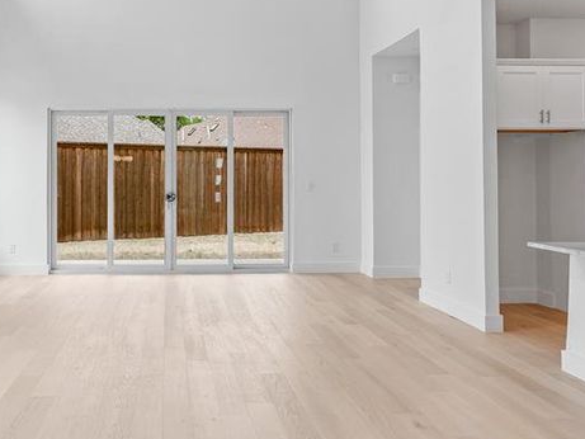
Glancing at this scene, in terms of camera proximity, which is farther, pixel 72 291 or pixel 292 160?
pixel 292 160

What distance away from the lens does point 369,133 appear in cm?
754

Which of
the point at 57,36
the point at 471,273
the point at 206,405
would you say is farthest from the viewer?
the point at 57,36

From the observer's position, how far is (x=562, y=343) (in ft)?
16.1

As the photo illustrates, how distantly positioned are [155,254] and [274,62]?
2.85 meters

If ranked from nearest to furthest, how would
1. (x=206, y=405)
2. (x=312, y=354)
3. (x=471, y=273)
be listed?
(x=206, y=405) < (x=312, y=354) < (x=471, y=273)

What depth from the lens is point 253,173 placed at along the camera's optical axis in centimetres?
776

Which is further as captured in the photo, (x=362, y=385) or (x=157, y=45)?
(x=157, y=45)

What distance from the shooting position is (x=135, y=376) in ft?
11.9

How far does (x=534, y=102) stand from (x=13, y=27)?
18.9 feet

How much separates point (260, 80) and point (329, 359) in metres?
4.34

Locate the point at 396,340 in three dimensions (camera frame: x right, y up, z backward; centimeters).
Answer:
(73, -88, -476)

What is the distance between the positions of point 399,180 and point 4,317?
4.74 metres

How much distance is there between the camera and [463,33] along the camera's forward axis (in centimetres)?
540

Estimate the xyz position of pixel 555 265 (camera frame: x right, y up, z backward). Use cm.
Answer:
(239, -41, -625)

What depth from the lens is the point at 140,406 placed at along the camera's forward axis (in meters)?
3.16

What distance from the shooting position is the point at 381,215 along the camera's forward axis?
24.9 feet

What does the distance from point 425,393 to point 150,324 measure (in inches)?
90.6

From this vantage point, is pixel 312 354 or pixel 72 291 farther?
pixel 72 291

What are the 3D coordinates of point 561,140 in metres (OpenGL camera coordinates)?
(2.43, 0.76, -6.09)

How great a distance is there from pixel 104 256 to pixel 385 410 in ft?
16.5

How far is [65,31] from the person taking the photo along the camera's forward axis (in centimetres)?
704

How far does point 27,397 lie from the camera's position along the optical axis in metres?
3.18
